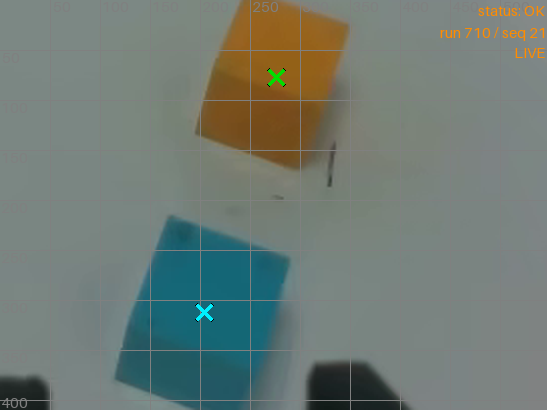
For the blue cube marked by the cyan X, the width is 4.2 centimeters.
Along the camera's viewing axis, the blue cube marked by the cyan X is 36.1 centimeters out.
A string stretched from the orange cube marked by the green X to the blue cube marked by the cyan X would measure 9.6 centimeters.
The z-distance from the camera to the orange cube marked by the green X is 41.9 centimeters.
